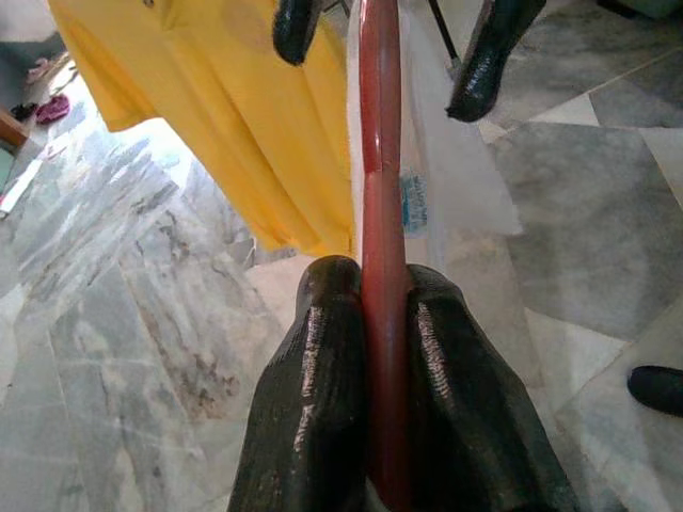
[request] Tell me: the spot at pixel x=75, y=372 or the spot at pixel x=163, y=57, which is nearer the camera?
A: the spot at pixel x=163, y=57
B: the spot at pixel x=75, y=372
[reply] A: the spot at pixel x=163, y=57
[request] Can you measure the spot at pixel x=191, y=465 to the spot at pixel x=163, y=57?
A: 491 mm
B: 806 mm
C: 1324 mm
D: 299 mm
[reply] B: 806 mm
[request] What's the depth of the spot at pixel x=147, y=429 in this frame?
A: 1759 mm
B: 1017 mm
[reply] B: 1017 mm
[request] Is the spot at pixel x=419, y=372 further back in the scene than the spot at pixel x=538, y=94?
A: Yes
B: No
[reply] B: No
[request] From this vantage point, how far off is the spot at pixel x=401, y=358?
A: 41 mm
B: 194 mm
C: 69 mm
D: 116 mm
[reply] C: 69 mm
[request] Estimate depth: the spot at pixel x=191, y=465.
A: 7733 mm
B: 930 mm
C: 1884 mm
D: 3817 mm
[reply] B: 930 mm
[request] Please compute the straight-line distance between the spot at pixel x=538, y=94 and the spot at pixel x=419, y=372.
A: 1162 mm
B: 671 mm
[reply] A: 1162 mm
